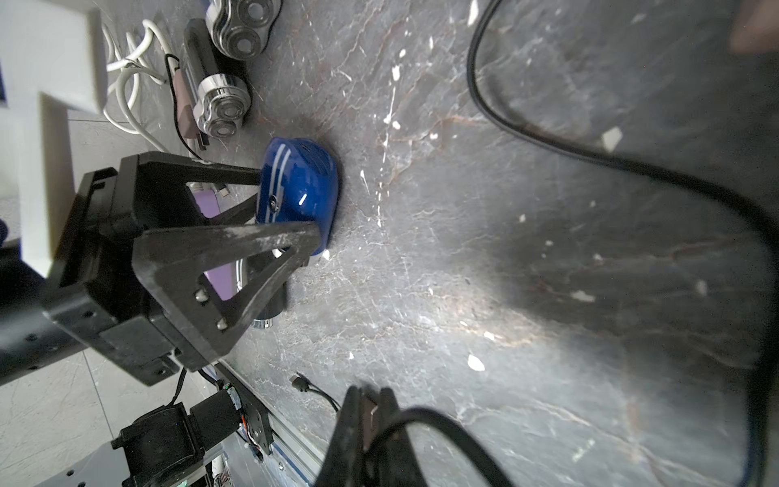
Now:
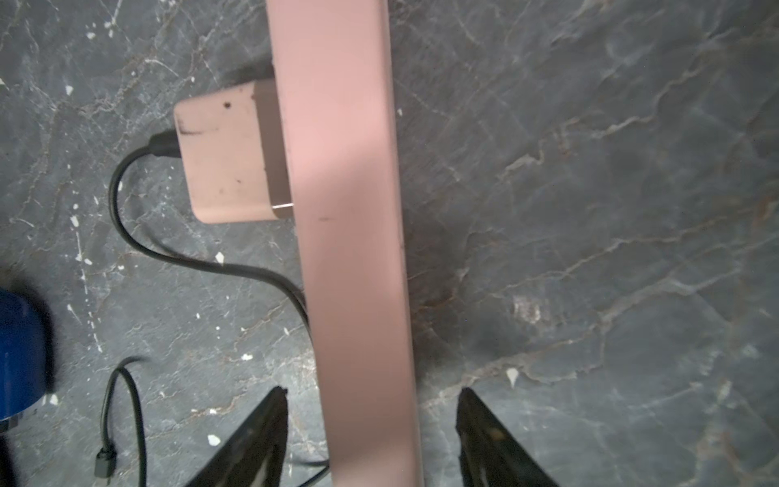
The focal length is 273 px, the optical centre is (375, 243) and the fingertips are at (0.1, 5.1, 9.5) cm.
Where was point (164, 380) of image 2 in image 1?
[439, 278]
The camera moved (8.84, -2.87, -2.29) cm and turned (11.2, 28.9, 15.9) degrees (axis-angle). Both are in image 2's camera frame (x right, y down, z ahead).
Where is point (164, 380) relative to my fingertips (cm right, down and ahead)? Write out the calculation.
Match in image 1: (439, 278)
Lens distortion: small
Without the rotation = (439, 278) rotated by (-11.2, -28.9, -15.9) degrees = (315, 335)
Disparity in x = 315 - 164 = 151 px
Pixels from centre = 315 - 375 = -60 px
Depth = (focal length * move right - pixels from centre * move ahead) / disparity = (273 * 8.84 - (-60) * (-2.29)) / 151 = (2413.32 - 137.4) / 151 = 2275.92 / 151 = 15.1 cm
Right of the camera: about -11.7 cm
Down from the camera: about 7.0 cm
From the fingertips = (right, down, depth) - fingertips = (-11.7, 7.0, 15.1) - (0.1, 5.1, 9.5) = (-11.8, 1.9, 5.6) cm
Would closing now pinch that exact spot? no
